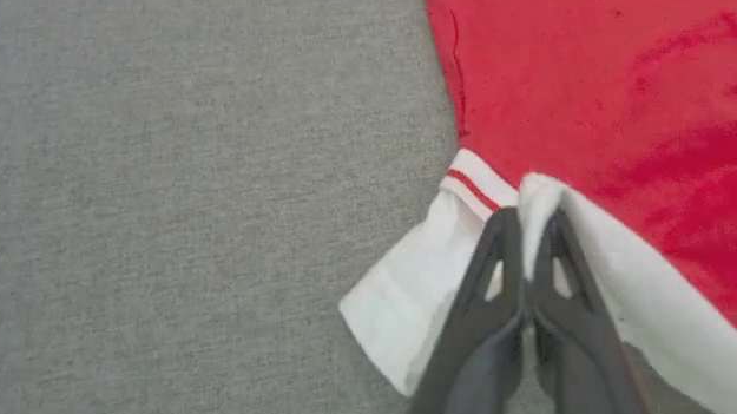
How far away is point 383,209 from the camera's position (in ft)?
0.680

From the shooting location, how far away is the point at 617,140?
0.196m

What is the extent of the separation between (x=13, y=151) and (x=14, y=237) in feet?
0.124

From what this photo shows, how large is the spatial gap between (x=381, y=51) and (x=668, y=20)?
0.127 meters

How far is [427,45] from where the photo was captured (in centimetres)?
24.3

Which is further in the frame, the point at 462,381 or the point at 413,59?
the point at 413,59

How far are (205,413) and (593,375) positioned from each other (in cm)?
14.5

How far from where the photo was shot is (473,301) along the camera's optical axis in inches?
3.25

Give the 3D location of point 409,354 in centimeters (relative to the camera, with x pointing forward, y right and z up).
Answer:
(17.3, 1.2, -4.3)

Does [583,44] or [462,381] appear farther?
[583,44]

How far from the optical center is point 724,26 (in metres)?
0.221

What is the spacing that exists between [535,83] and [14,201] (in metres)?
0.192

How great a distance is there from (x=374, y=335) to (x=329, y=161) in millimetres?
71

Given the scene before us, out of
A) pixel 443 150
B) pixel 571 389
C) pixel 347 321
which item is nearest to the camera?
pixel 571 389

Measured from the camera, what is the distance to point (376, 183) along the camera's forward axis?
21.3 centimetres

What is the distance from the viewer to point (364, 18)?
0.256m

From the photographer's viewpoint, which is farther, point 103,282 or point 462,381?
point 103,282

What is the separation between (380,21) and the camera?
25.4 cm

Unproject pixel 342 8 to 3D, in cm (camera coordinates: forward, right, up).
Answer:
(26.1, -1.1, 8.9)

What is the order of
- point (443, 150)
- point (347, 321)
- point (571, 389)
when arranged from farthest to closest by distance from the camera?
point (443, 150)
point (347, 321)
point (571, 389)

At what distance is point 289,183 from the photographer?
8.56 inches

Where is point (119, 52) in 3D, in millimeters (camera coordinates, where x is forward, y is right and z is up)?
(261, -100, 64)

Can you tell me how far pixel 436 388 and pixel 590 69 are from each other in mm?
187
